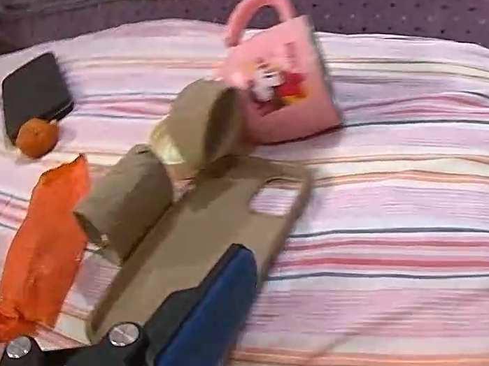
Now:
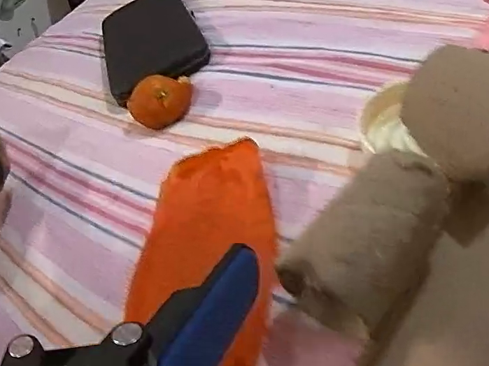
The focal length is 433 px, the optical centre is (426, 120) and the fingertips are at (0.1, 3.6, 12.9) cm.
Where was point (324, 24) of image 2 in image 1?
[150, 75]
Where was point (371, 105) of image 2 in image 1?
[157, 129]
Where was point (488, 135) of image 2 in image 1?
[199, 135]
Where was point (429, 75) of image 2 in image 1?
[179, 102]
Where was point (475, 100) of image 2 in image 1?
[195, 115]
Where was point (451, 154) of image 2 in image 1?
[187, 153]
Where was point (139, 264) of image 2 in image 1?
[15, 239]
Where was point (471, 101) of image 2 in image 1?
[193, 115]
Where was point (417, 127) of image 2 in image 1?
[176, 139]
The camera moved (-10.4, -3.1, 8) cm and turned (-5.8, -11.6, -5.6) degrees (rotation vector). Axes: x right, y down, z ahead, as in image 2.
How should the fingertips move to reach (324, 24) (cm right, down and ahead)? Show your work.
In image 1: (150, 75)
Lens distortion: too large to triangulate
Estimated depth ≈ 29.3 cm
Right of the camera ≈ -7.2 cm
Down from the camera ≈ -6.8 cm
Offset = (right, down, depth) − fingertips = (-7.2, -6.8, 29.3) − (0.1, 3.6, 12.9) = (-7.3, -10.4, 16.4) cm
Between the fingers? no
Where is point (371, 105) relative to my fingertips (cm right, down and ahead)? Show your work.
In image 1: (157, 129)
Lens distortion: too large to triangulate
Estimated depth ≈ 21.4 cm
Right of the camera = (x − centre x) × depth / focal length = (371 − 426) × 21.4 / 433 = -2.7 cm
Down from the camera = (y − centre y) × depth / focal length = (105 − 120) × 21.4 / 433 = -0.7 cm
Offset = (right, down, depth) − fingertips = (-2.7, -0.7, 21.4) − (0.1, 3.6, 12.9) = (-2.8, -4.3, 8.5) cm
Between the fingers? no
